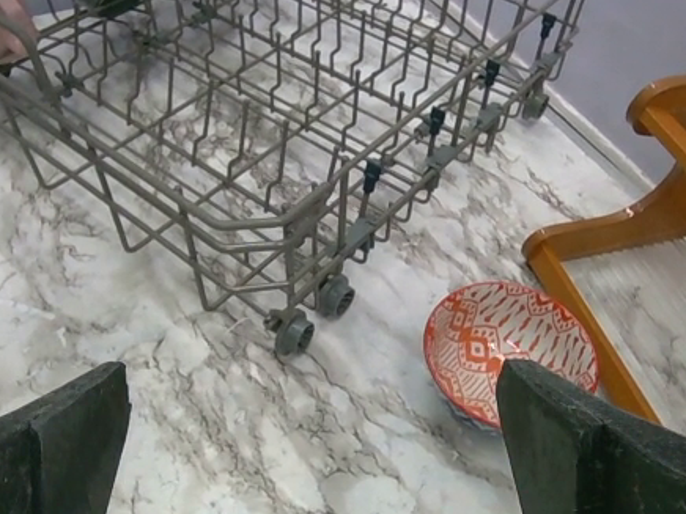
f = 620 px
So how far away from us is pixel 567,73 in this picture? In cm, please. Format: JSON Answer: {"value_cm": 69.2}
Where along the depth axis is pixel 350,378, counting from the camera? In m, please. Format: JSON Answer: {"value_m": 0.457}
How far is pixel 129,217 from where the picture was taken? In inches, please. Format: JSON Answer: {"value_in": 19.5}
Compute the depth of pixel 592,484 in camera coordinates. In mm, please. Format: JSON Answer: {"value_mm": 95}
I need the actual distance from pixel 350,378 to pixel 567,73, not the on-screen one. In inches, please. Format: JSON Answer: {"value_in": 17.6}
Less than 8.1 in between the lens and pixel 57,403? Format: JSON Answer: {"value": true}
